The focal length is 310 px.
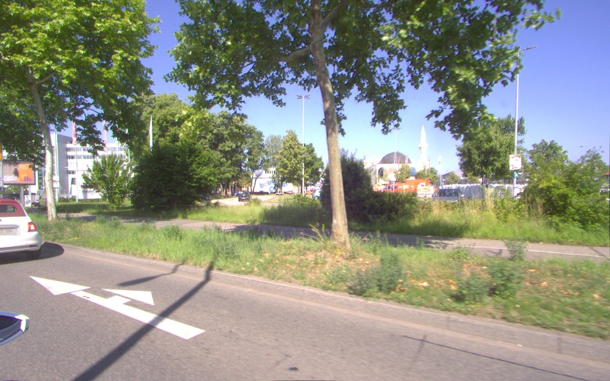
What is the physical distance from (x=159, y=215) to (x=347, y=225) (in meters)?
17.5

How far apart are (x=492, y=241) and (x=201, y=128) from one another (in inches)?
361

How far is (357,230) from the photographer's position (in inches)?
499

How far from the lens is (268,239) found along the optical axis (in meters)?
7.96

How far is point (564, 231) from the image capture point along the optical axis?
31.6 feet

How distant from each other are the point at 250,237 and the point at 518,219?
9550 millimetres

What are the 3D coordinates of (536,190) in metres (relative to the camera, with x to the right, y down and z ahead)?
(8.46, -0.21, 11.40)

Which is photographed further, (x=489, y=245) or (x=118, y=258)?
(x=489, y=245)

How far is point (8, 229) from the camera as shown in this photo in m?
7.20

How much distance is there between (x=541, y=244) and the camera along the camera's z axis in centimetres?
938

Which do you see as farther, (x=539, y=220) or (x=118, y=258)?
(x=539, y=220)

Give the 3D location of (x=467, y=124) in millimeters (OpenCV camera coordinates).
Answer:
(3325, -1418, 6415)

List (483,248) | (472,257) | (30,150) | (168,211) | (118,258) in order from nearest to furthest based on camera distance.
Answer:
(472,257)
(118,258)
(483,248)
(168,211)
(30,150)

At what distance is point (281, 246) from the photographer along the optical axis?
25.5 feet

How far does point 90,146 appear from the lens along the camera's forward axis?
60.1 feet

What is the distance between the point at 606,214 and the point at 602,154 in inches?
71.3

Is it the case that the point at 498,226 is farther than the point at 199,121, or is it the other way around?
the point at 498,226

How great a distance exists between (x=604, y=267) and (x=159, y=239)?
977 cm

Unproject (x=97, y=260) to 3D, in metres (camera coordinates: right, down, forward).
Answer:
(-5.00, 1.48, 7.49)

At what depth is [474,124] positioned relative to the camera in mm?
6199

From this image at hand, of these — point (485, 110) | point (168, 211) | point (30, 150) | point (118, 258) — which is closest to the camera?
point (485, 110)

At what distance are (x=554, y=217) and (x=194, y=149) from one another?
19998 mm

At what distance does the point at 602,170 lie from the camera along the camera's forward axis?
10.0 m
